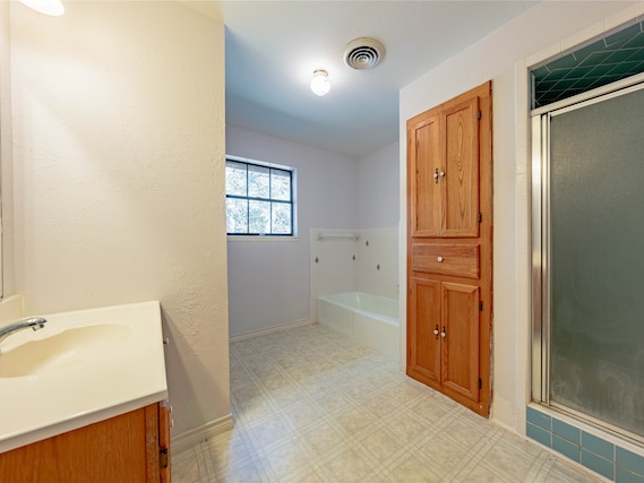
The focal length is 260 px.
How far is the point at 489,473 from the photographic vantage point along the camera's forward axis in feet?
3.87

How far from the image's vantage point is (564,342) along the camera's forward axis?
131cm

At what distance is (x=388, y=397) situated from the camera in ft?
5.85

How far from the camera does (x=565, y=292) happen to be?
1.31m

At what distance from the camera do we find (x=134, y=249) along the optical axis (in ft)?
4.47

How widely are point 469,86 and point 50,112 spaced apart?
7.25ft

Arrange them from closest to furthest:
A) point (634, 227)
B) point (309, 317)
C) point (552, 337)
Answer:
point (634, 227) < point (552, 337) < point (309, 317)

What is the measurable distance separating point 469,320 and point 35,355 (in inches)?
80.1

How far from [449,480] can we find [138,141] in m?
2.21

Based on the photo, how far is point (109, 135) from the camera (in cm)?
131

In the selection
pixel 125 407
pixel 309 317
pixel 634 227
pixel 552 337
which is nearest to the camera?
pixel 125 407

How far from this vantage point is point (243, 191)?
10.3 feet

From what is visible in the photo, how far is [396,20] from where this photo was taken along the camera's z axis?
146cm

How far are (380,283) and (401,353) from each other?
147cm

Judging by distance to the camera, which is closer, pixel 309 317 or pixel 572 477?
pixel 572 477

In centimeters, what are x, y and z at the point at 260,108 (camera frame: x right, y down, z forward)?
(-56, -126, 249)

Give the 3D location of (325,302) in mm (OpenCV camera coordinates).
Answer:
(64, 795, 3390)

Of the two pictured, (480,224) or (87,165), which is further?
(480,224)

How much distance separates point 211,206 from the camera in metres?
1.54

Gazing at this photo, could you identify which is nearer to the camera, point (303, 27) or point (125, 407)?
point (125, 407)

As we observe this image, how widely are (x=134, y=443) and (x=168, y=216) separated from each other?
1.06m

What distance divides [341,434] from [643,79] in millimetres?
2270

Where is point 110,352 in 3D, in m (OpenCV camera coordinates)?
(-0.68, 0.36, 0.90)
